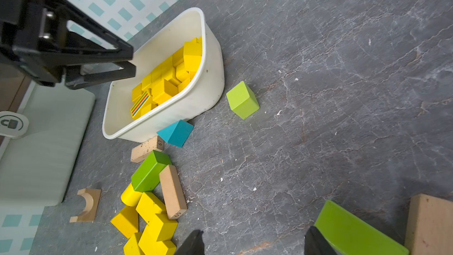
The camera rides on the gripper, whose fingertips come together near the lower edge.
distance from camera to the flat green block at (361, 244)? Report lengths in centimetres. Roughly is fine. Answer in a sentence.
The camera sees the flat green block at (361, 244) at a depth of 14 centimetres.
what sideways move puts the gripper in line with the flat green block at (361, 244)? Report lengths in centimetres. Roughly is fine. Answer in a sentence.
Measured left/right from the fingertips, the flat green block at (361, 244) sits 8 centimetres right.
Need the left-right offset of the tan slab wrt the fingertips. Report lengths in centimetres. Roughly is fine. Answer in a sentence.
The off-center distance of the tan slab from the gripper centerline is 12 centimetres right.
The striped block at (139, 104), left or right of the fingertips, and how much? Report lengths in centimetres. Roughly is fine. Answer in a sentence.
Centering the tool tip on the striped block at (139, 104) calls for a sideways translation of 23 centimetres left.
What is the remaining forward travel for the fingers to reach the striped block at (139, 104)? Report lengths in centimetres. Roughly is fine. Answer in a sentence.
Looking down the gripper's axis, the fingertips are behind the striped block at (139, 104) by 29 centimetres.
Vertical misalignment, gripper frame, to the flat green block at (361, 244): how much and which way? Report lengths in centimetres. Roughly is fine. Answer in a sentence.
In the wrist camera image, the vertical offset of the flat green block at (361, 244) from the gripper's pointing line is 4 centimetres down.
